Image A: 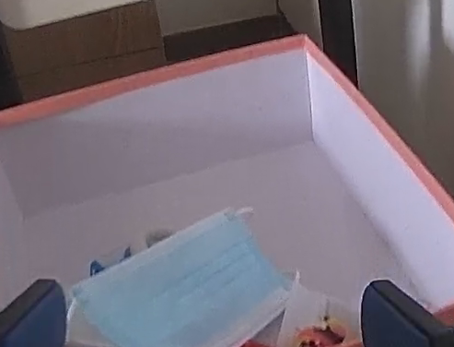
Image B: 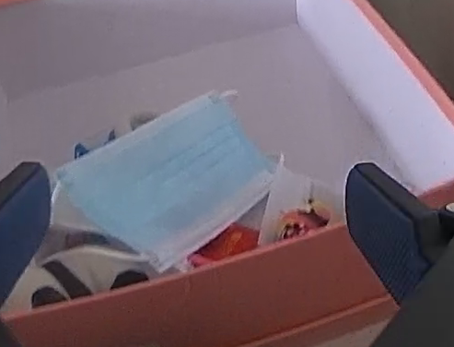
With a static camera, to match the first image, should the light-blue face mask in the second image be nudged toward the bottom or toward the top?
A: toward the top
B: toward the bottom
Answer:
B
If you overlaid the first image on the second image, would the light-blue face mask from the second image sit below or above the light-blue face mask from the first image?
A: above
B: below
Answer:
A
